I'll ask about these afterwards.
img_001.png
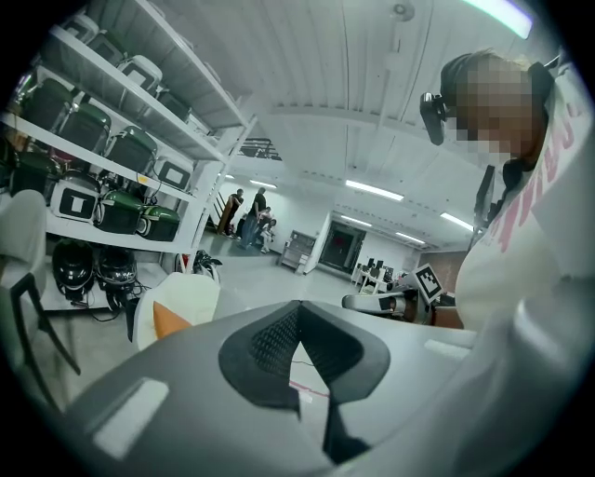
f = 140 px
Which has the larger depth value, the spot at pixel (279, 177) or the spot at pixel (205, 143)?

spot at pixel (279, 177)

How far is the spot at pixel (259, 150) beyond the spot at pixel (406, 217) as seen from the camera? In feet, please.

2.6

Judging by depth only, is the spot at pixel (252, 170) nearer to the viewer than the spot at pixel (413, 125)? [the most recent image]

no

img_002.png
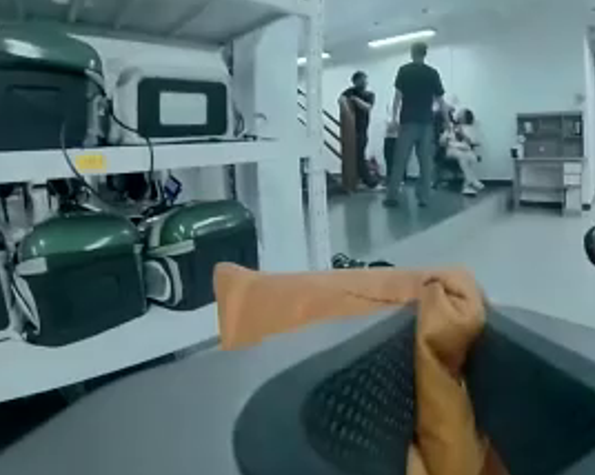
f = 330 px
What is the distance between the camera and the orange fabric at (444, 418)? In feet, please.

0.4

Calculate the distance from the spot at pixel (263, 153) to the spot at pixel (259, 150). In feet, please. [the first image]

1.0

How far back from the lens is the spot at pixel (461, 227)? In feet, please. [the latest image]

9.6

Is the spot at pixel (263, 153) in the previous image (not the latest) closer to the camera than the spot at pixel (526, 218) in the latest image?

no

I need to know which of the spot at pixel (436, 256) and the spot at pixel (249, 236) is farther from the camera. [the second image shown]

spot at pixel (436, 256)

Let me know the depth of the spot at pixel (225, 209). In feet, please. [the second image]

3.3

